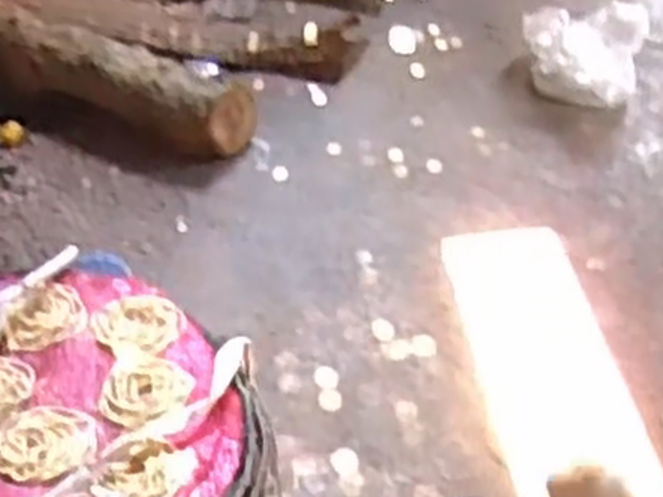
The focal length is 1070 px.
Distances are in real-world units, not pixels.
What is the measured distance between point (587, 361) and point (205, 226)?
0.439m

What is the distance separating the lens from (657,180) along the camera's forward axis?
126.0 centimetres

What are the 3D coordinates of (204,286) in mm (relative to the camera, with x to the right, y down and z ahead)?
(-135, 41, 1135)

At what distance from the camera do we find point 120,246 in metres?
1.195

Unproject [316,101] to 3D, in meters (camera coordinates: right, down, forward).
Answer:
(-0.020, -0.184, 1.391)

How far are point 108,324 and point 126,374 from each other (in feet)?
0.192

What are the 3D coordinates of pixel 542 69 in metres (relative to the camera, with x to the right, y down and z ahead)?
(0.260, -0.219, 1.382)

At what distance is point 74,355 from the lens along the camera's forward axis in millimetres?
862

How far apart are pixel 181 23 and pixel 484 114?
43.3cm

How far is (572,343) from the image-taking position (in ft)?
3.571

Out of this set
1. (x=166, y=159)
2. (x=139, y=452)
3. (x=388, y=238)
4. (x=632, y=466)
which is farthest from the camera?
(x=166, y=159)

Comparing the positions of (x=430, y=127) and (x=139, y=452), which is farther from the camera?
(x=430, y=127)

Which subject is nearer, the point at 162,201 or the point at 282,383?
the point at 282,383

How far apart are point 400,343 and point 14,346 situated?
38.8cm

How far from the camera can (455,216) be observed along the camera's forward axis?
1.189m

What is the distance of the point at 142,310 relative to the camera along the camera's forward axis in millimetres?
897

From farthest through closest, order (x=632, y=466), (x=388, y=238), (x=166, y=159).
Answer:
(x=166, y=159), (x=388, y=238), (x=632, y=466)

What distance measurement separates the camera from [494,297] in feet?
3.631

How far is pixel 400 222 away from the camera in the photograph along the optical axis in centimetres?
119.3

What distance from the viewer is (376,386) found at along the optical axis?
1027mm

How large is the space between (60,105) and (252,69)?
0.851 ft

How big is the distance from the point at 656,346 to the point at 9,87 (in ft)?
2.708

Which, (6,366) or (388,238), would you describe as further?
(388,238)
